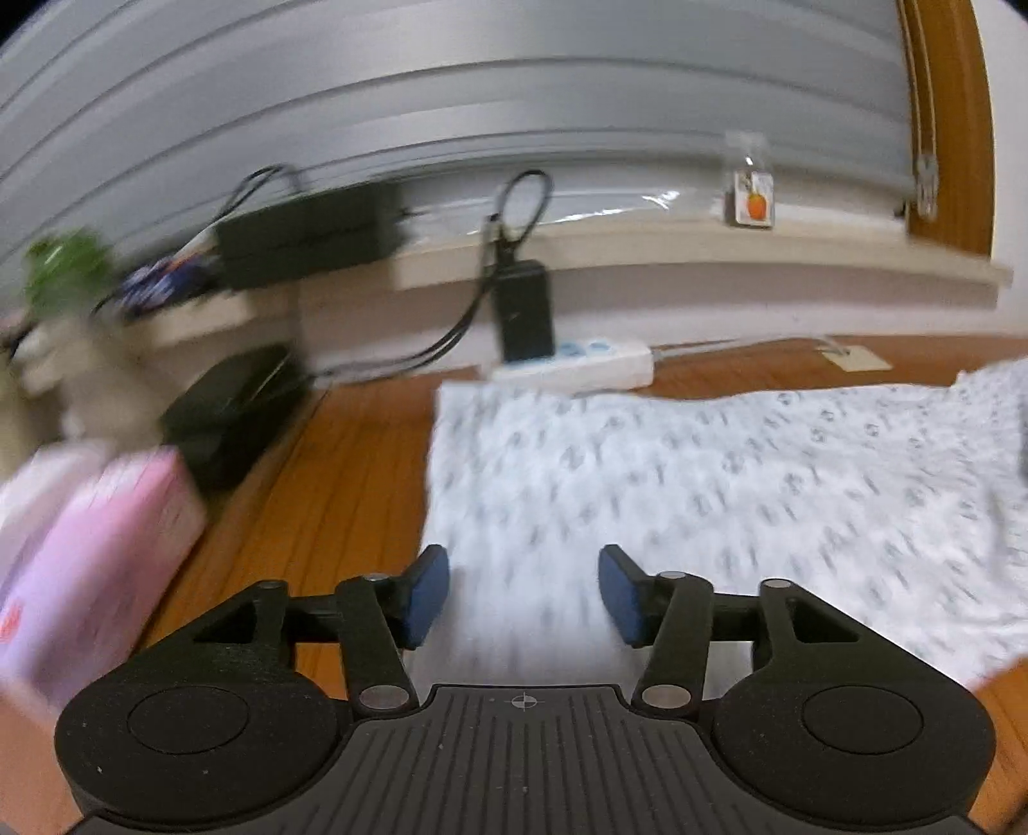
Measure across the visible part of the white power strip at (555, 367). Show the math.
Physical size ≈ 12.4 cm
Edges: (489, 372), (654, 362)
Size in the image = √((654 - 489)² + (372 - 362)²) = 165 px
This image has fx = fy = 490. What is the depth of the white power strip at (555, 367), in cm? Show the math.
Distance from the camera = focal length × physical size / size in the image = 490 × 12.4 / 165 = 36.8 cm
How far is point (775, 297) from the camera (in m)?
0.43
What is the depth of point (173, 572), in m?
0.20
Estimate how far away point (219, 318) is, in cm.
33.1
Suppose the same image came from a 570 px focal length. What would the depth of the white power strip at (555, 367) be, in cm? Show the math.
Distance from the camera = focal length × physical size / size in the image = 570 × 12.4 / 165 = 42.8 cm
